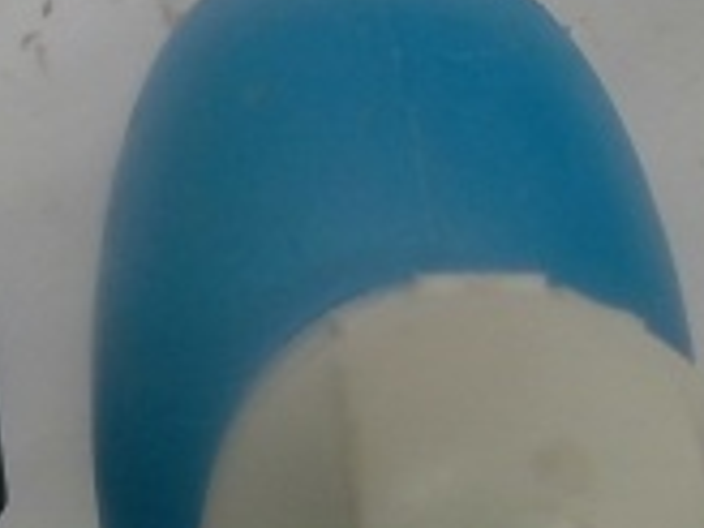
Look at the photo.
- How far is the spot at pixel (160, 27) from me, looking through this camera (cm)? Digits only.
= 23.3
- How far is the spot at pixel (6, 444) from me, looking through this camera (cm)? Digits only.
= 22.8
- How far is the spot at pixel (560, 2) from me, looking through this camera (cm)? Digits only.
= 24.6
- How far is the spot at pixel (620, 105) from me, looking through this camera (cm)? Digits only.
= 24.8
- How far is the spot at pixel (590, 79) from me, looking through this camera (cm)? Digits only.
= 24.3
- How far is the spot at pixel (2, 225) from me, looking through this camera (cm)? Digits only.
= 22.8
